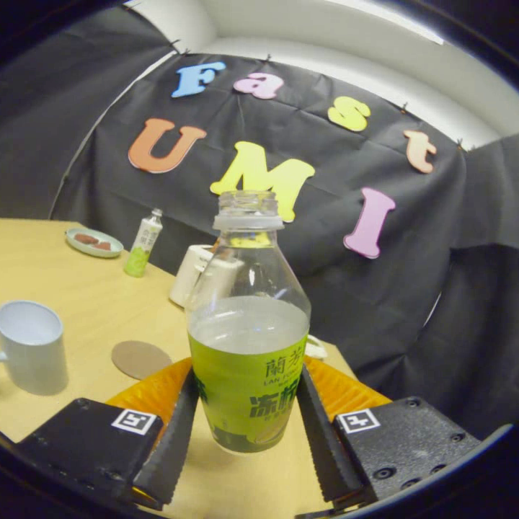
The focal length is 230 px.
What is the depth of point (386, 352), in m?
0.731
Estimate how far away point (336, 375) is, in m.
0.108
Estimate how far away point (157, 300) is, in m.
0.560
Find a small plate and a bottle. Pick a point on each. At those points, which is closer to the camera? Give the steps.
Small plate: at (101, 253), depth ≈ 63.6 cm
Bottle: at (248, 307), depth ≈ 9.6 cm
Compare the depths: 9.6 < 63.6
Answer: bottle
